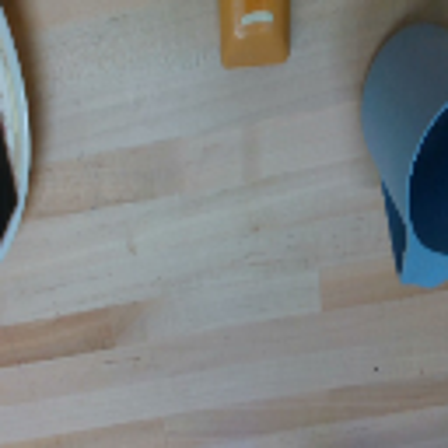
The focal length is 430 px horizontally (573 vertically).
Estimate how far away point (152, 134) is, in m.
0.326
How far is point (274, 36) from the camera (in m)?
0.276
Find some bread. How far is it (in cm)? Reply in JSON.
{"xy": [257, 33], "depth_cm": 27.2}
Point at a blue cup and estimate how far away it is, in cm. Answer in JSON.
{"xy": [418, 148], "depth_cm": 23.6}
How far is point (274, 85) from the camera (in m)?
0.315
